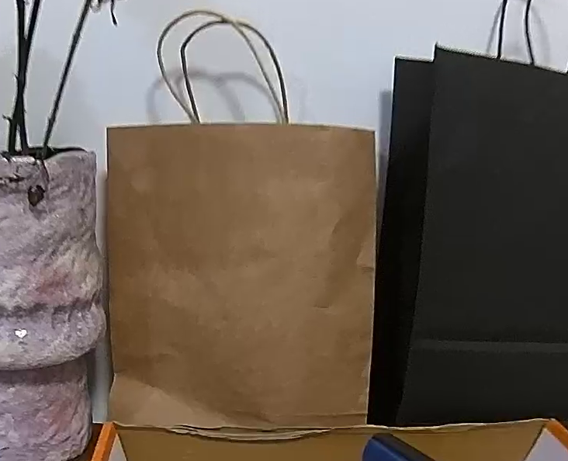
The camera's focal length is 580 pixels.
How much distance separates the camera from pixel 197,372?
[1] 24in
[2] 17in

2

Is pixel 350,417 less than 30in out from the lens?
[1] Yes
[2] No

1

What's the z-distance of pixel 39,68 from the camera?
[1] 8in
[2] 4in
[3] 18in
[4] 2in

3

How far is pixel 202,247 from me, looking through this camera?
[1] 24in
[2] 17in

2

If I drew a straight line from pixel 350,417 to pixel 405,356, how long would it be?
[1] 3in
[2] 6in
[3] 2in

1

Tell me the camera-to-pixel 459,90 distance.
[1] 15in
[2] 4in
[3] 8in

1

